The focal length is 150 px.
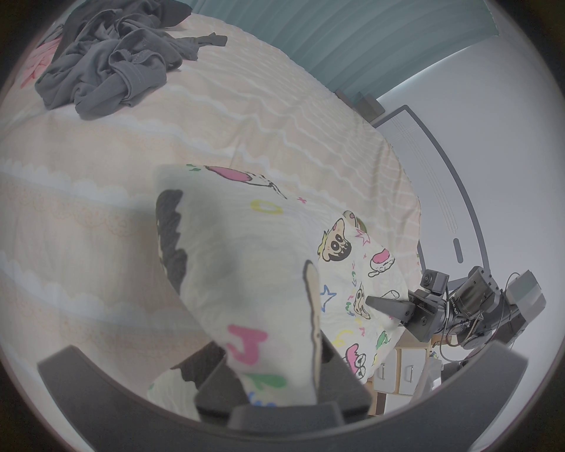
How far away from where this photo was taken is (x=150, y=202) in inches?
3.57

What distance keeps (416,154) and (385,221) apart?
3.209 ft

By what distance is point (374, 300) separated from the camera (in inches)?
6.60

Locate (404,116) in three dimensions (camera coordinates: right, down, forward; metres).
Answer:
(1.059, -0.953, 0.912)

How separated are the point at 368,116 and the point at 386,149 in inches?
30.67

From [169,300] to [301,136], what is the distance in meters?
0.302

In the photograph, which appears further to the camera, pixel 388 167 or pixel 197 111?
pixel 388 167

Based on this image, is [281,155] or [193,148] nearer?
[193,148]

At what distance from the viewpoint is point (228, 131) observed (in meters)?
0.158

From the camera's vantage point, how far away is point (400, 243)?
1.519 ft

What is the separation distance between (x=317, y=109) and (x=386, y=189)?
41.8cm

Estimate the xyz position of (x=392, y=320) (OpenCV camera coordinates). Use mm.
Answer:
(153, 131, 159)

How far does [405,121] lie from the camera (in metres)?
0.907

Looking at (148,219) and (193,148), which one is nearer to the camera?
(148,219)

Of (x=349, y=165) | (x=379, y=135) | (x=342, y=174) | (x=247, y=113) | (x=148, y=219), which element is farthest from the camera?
(x=379, y=135)

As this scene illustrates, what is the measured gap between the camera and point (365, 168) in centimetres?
46.9

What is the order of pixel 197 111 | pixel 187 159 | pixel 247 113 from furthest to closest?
pixel 247 113
pixel 197 111
pixel 187 159

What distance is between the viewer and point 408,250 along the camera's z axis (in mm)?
523

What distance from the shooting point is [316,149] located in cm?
27.6

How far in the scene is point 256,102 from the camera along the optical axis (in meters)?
0.214

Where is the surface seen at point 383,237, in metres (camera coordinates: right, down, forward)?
(0.271, 0.030, 0.362)

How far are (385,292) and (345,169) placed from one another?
278 millimetres

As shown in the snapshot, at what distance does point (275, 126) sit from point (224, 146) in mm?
115
